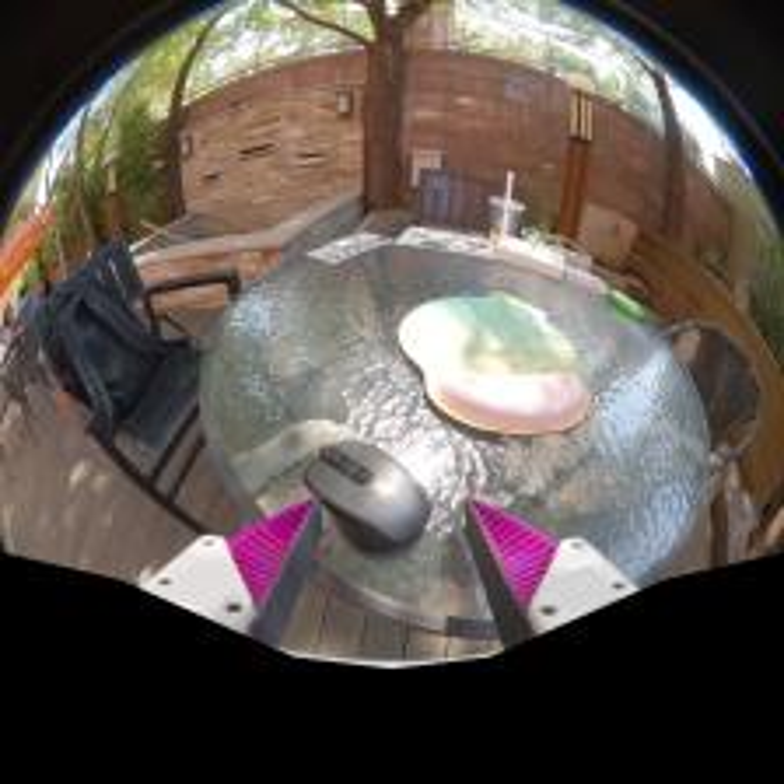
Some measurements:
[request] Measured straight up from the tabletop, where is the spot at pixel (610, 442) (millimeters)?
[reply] 0 mm
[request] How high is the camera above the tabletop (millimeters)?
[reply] 207 mm
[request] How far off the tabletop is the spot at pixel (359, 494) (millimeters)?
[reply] 39 mm
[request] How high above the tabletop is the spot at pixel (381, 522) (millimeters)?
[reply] 34 mm
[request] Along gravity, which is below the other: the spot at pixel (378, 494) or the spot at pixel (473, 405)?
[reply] The spot at pixel (473, 405)
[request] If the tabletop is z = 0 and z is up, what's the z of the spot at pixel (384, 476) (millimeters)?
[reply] 39 mm
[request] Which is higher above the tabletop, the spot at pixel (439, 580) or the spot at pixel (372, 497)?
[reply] The spot at pixel (372, 497)
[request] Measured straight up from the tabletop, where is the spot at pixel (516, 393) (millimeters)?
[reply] 25 mm
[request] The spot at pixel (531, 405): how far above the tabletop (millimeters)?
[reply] 22 mm
